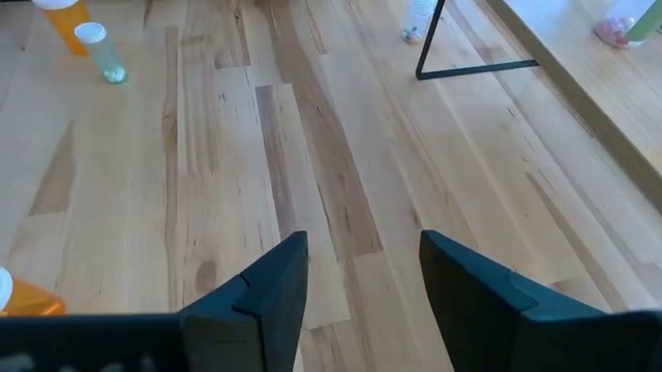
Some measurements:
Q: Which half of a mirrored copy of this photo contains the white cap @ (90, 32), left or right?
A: right
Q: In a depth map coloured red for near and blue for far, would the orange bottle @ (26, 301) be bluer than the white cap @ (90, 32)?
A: no
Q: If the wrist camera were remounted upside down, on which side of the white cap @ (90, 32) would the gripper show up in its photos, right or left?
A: left
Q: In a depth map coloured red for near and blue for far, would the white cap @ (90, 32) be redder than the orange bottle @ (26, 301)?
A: no
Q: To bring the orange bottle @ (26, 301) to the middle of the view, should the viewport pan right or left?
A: left
